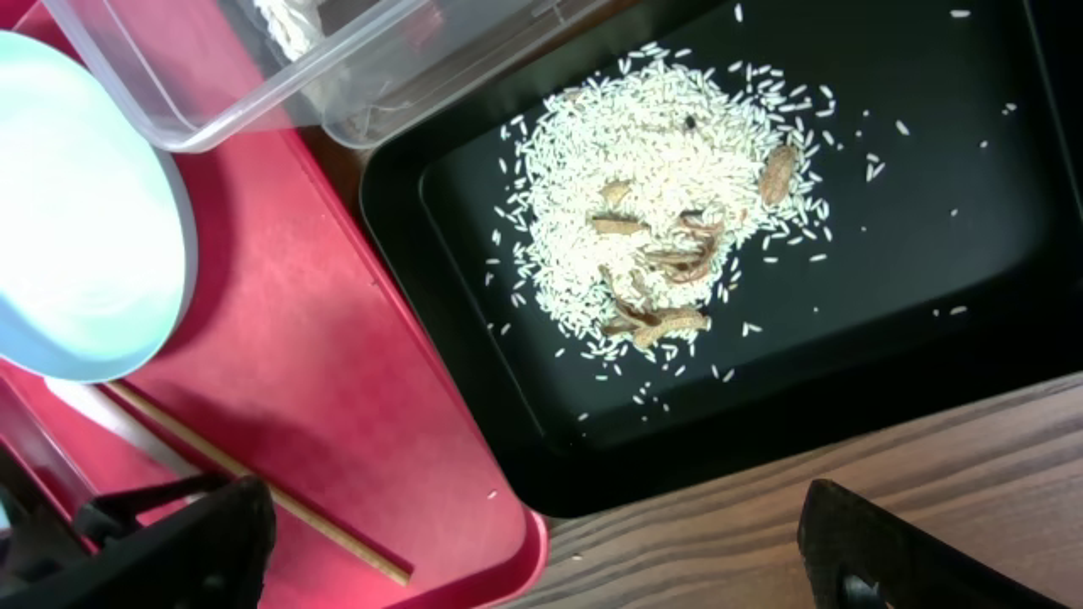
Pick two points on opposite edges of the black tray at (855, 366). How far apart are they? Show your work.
Real size: about 26.3 cm
Edge pixels: (421, 316), (1062, 127)
Size in pixels = sqrt((1062 - 421)^2 + (316 - 127)^2) = 668 px
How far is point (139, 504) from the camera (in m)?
0.276
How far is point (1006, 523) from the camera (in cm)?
25.4
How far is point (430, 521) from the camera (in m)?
0.316
